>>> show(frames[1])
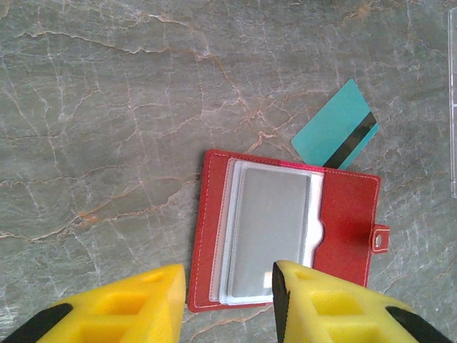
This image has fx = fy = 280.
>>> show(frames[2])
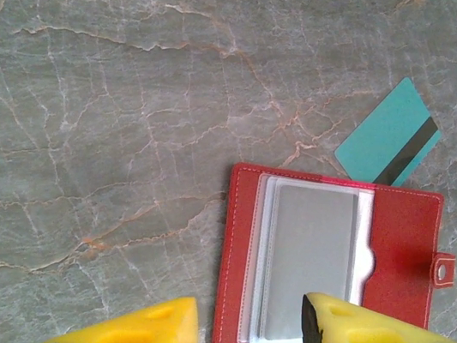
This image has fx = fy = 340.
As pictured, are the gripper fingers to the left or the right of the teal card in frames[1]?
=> left
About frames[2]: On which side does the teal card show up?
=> right
